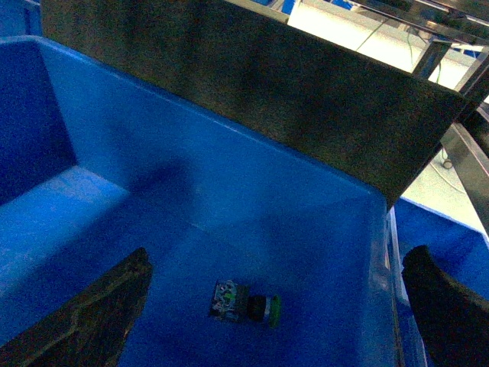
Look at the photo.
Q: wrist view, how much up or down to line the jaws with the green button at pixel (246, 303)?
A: Down: 0.202 m.
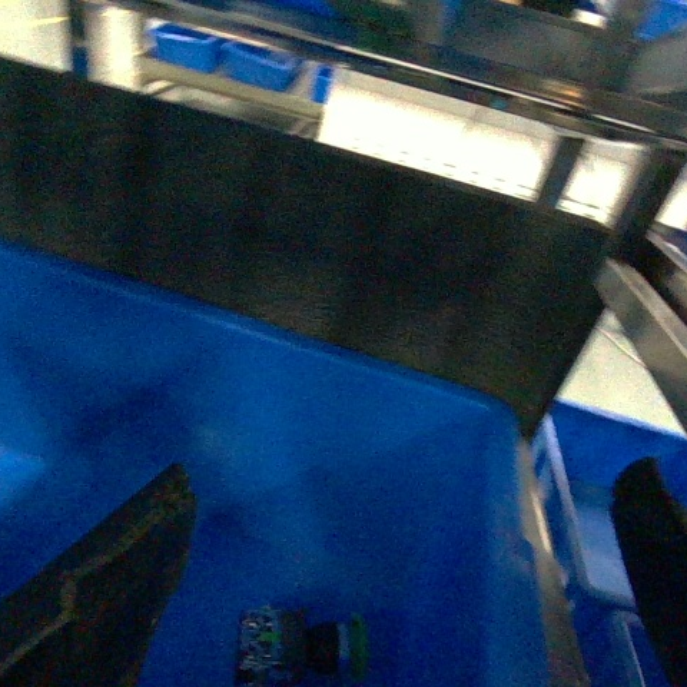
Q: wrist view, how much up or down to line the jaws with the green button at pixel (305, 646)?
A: Down: 0.238 m.
